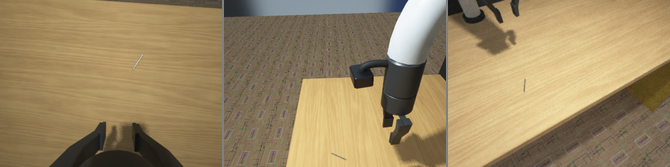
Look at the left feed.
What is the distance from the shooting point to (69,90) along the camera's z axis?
1.120 ft

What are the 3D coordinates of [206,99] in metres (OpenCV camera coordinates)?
(0.275, 0.046, 0.292)

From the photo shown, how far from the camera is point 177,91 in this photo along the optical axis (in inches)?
11.84

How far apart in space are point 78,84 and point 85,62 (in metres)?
0.07

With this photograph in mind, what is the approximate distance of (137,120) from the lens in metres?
0.32

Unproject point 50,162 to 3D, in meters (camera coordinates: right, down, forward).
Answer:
(-0.193, 0.252, 0.368)

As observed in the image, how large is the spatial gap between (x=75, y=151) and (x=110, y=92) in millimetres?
229

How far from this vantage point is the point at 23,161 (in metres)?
0.38

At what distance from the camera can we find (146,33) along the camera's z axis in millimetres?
300

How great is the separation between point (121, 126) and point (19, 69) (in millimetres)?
359

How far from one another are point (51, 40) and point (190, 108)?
1.486ft

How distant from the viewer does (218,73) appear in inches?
11.15

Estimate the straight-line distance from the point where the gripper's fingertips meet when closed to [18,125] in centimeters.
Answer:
37.1

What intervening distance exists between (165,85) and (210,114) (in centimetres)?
15.4

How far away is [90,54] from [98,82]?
0.09 metres

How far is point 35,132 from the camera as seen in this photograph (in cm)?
36.6

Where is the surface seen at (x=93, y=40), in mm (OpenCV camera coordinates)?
(-48, -125, 321)

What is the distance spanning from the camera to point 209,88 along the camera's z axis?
28.9cm

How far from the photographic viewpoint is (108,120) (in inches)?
13.11
